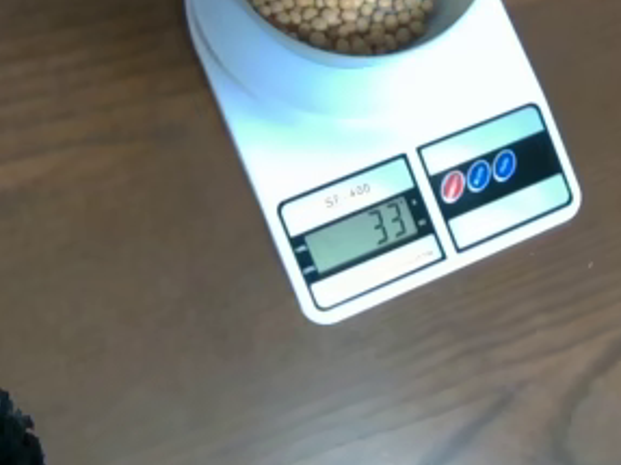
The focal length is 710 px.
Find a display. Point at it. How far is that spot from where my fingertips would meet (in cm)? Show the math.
Where the fingertips would meet: at (363, 445), depth ~ 9.5 cm
Display: at (379, 226), depth ~ 33.8 cm
Forward = object depth - fingertip depth = 33.8 - 9.5 = 24.3 cm
Right of the fingertips ~ 0.5 cm
Down from the fingertips ~ -2.0 cm
Distance = sqrt(forward**2 + right**2 + down**2) = sqrt(24.3**2 + 0.5**2 + (-2.0)**2) = 24.4 cm
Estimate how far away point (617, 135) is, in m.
0.384
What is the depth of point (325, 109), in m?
0.313
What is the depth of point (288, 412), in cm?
33.6
